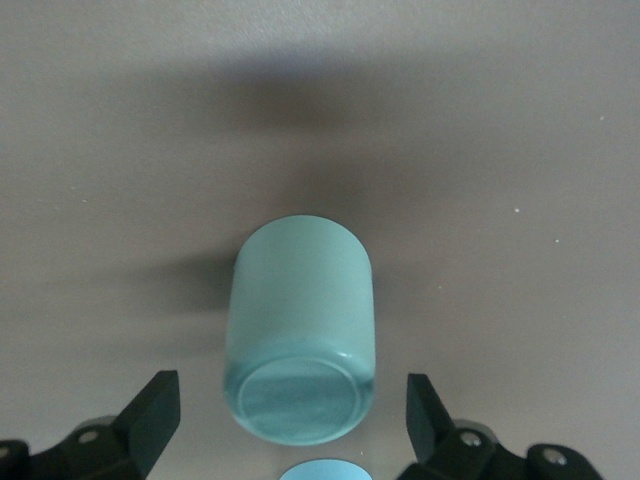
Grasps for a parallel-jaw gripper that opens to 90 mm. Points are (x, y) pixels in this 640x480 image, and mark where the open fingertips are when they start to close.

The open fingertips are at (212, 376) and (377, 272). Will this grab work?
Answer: Yes

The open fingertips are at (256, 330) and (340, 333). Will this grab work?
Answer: No

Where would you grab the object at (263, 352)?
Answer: [[202, 331], [393, 332]]

